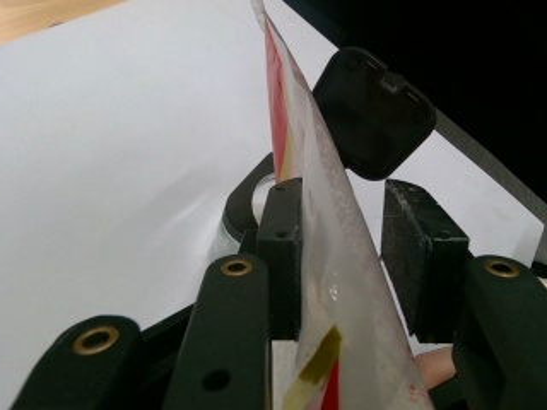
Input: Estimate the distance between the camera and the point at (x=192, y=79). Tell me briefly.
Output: About 36.8 centimetres.
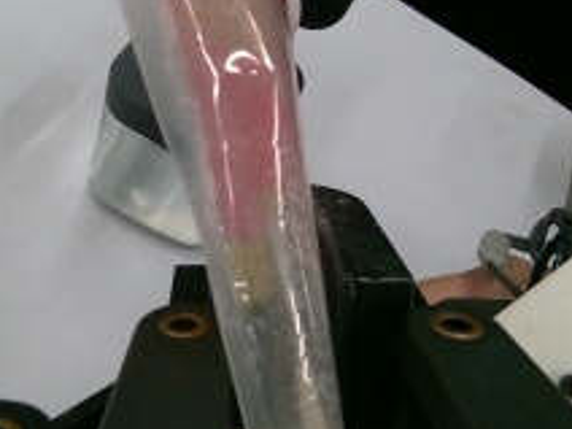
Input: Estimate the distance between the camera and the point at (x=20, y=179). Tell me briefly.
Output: About 27.8 centimetres.
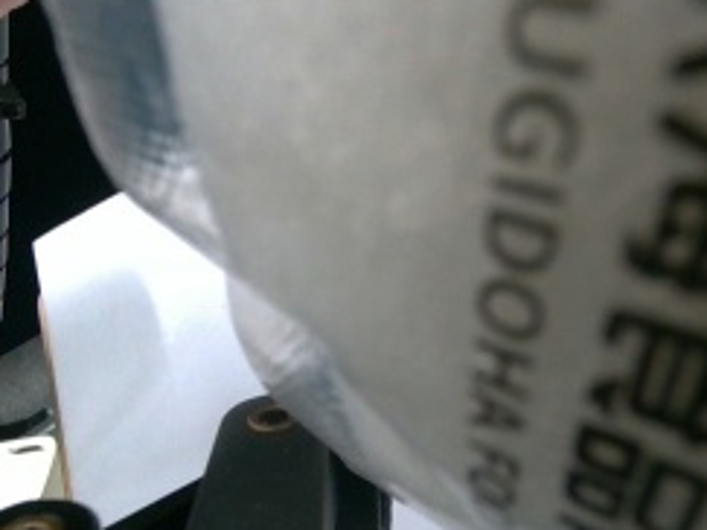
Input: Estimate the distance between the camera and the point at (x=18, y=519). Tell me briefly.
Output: About 7.9 centimetres.
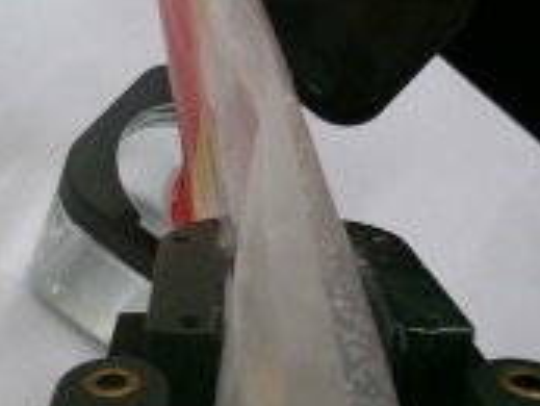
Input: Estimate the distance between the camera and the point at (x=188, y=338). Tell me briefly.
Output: About 7.9 centimetres.
